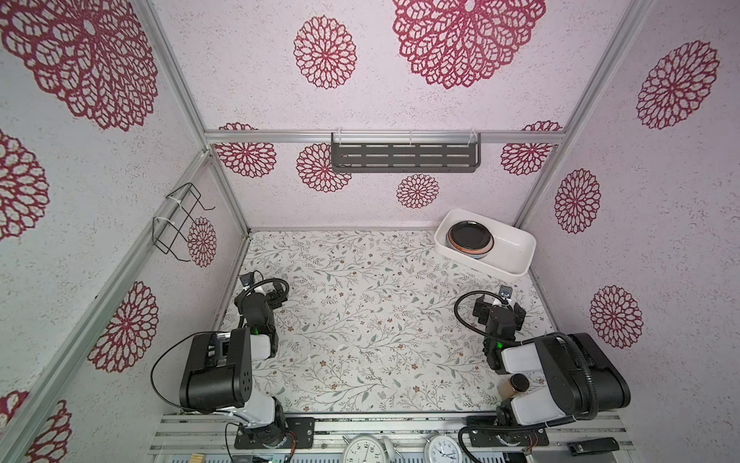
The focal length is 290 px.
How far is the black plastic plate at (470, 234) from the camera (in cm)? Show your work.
True size ≈ 15.8 cm
Edge pixels: (450, 229), (491, 238)
Size in the image = √((491 - 450)² + (238 - 229)²) = 42 px
Distance = focal length × true size / size in the image = 290 × 15.8 / 42 = 109.1 cm
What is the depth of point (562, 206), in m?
1.018
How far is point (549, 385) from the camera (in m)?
0.501
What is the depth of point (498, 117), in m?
0.929
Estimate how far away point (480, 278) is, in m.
1.080
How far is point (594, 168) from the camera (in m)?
0.875
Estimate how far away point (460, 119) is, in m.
0.932
